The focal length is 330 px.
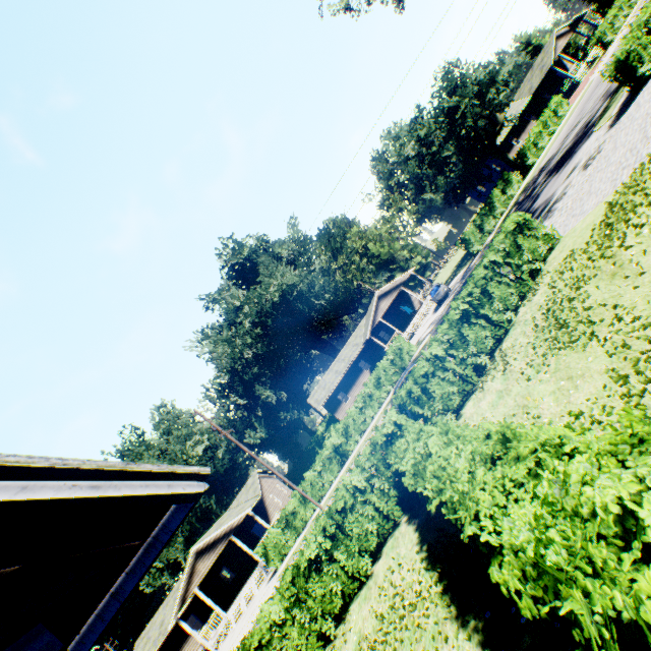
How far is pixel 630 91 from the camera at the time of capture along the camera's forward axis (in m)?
15.7

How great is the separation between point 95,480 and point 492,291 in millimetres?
12697

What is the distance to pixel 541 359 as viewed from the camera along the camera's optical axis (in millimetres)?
8406

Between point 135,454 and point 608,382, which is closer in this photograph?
point 608,382

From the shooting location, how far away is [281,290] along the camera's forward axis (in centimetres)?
5384

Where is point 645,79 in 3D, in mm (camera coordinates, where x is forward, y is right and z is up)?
(15070, 14811, 11373)

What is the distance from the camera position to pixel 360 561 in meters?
9.77

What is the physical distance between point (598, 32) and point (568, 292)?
51.0m

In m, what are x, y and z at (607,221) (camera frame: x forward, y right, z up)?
(8.09, 7.02, 2.59)

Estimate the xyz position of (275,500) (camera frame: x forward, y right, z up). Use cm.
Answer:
(3622, -560, -1952)

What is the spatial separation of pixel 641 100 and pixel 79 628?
22.4m

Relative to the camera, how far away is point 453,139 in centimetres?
3616

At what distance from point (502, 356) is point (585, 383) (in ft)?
15.4

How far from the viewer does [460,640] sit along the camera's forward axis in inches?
203

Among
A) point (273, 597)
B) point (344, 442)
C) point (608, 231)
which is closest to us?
point (608, 231)

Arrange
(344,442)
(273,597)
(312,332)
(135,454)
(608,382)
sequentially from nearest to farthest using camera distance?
1. (608,382)
2. (273,597)
3. (344,442)
4. (312,332)
5. (135,454)

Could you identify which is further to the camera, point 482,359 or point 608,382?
point 482,359

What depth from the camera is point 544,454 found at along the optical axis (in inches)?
108

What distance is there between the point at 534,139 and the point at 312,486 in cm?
4075

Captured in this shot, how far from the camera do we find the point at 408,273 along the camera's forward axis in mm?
41438

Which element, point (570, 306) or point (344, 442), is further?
point (344, 442)

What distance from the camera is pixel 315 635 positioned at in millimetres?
9461

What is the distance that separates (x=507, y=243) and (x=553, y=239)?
1732 millimetres
